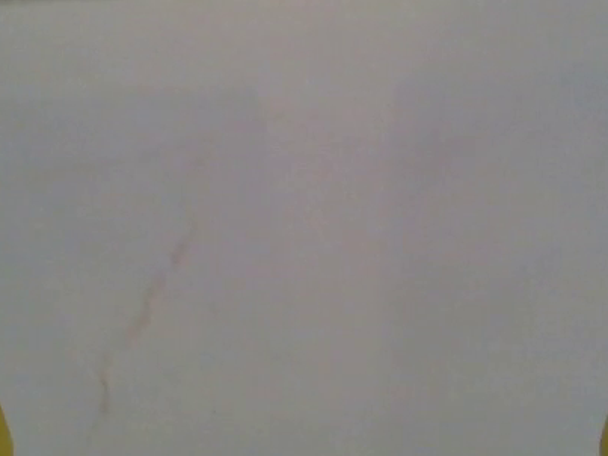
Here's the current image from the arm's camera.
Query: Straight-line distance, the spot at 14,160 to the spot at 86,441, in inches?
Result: As the crow flies, the spot at 14,160 to the spot at 86,441 is 6.5 in.
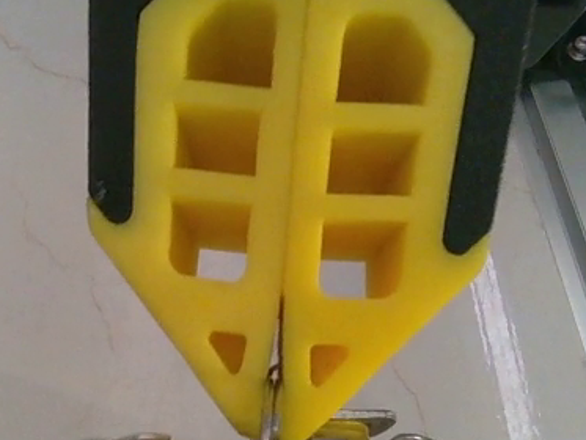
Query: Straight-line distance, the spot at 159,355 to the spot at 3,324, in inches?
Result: As the crow flies, the spot at 159,355 to the spot at 3,324 is 3.3 in.
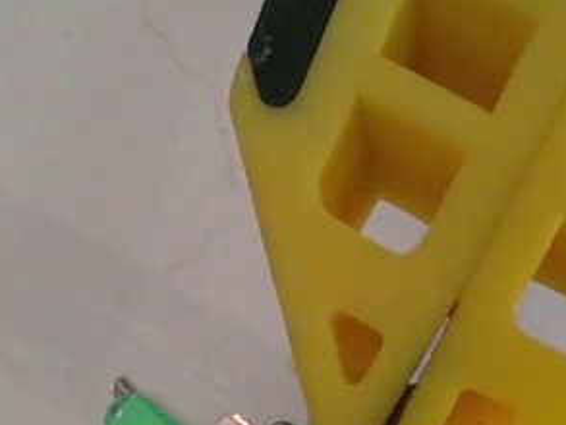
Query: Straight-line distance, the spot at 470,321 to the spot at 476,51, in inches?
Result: As the crow flies, the spot at 470,321 to the spot at 476,51 is 0.9 in.
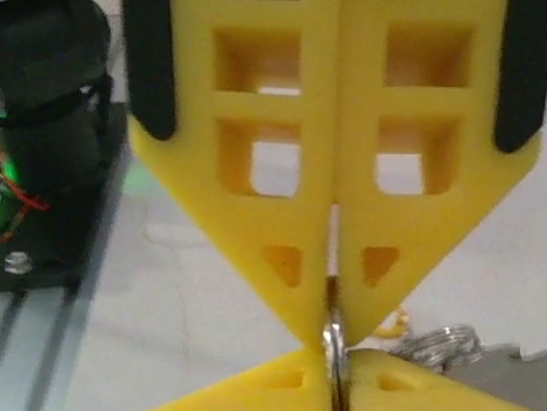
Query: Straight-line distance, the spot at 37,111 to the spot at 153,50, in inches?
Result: As the crow flies, the spot at 37,111 to the spot at 153,50 is 13.3 in.
